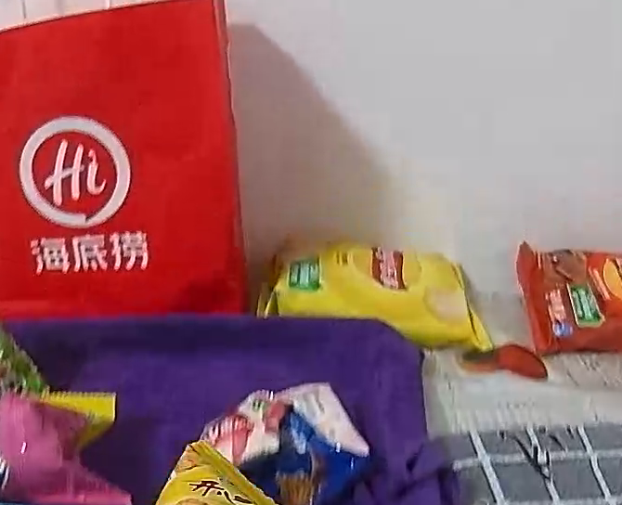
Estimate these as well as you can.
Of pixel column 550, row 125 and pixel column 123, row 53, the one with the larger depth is pixel column 550, row 125.
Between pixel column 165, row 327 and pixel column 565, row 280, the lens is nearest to pixel column 165, row 327.
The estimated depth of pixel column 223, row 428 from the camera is 314 mm.
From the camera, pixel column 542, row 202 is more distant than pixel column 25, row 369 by 177 mm.
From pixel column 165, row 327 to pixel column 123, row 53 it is 206 mm.
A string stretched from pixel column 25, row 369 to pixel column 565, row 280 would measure 459 mm.
